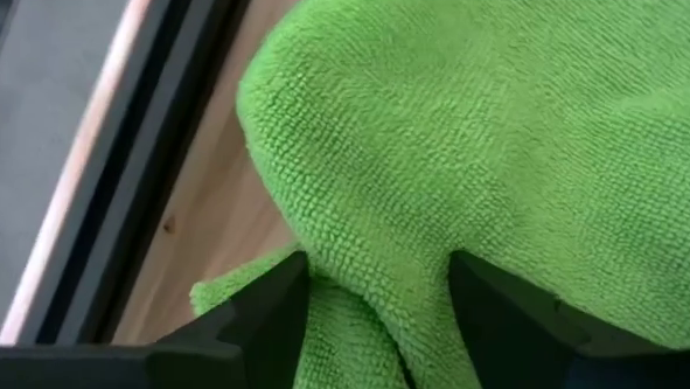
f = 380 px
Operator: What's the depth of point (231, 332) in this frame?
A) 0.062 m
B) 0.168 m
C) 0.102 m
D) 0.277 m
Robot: A
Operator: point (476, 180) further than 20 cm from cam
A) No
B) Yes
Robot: A
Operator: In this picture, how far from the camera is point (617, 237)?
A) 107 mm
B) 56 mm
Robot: A
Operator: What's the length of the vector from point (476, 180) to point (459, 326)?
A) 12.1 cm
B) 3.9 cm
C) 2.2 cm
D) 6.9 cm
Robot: B
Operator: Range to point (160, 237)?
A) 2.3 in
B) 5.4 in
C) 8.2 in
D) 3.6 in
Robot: B
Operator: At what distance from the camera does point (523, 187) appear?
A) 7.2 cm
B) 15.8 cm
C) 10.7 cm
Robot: C
